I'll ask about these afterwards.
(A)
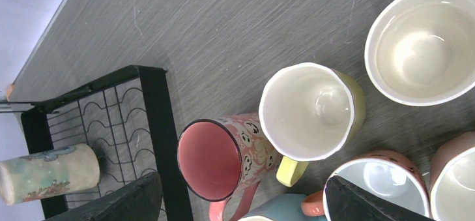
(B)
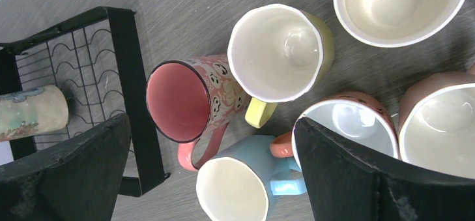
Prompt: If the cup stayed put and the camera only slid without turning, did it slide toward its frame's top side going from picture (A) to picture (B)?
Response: no

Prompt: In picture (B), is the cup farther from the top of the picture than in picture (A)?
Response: no

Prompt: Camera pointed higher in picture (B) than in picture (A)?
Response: no

